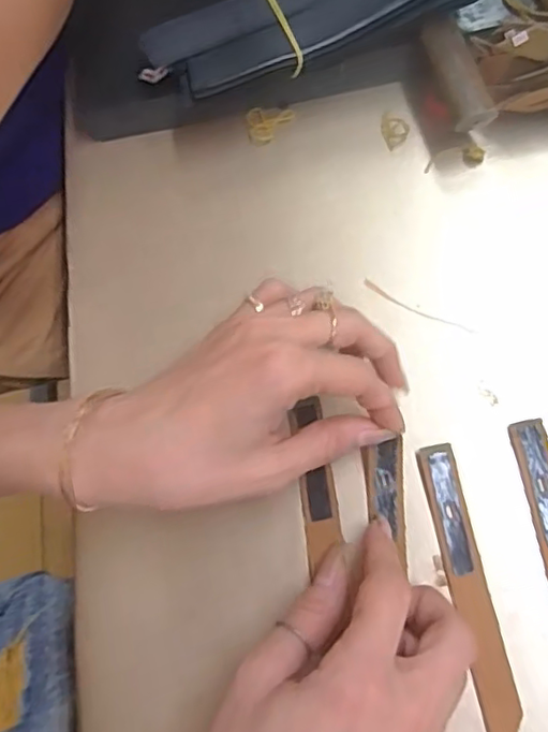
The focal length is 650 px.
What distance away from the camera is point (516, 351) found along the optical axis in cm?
31.8

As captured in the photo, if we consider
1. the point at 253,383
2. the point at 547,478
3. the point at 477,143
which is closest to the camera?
the point at 253,383

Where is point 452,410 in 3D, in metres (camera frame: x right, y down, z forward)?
(0.089, 0.020, 0.315)

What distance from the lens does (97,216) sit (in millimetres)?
375

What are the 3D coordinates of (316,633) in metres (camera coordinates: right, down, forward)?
(0.020, 0.105, 0.276)

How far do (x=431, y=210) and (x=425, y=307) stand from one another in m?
0.06

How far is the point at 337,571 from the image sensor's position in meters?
0.29

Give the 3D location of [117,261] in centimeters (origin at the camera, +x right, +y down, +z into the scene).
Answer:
(-8.4, -6.0, 36.5)

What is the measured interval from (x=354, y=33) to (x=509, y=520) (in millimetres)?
257

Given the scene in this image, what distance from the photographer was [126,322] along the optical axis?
1.154 ft

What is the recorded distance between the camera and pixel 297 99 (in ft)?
1.20

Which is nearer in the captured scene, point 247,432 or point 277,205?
point 247,432

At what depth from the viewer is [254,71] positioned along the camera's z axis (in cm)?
33.0

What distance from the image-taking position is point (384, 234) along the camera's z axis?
1.126ft

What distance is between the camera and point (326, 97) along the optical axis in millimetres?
368

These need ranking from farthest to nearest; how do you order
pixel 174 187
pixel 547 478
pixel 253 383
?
1. pixel 174 187
2. pixel 547 478
3. pixel 253 383

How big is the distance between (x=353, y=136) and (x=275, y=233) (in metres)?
0.07

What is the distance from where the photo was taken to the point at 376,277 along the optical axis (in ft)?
1.11

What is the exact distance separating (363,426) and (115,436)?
0.341 feet

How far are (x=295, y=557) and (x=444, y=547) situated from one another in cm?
6.8

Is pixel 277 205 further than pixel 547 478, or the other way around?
pixel 277 205

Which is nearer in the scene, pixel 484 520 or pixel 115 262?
pixel 484 520

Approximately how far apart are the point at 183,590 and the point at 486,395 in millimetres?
169
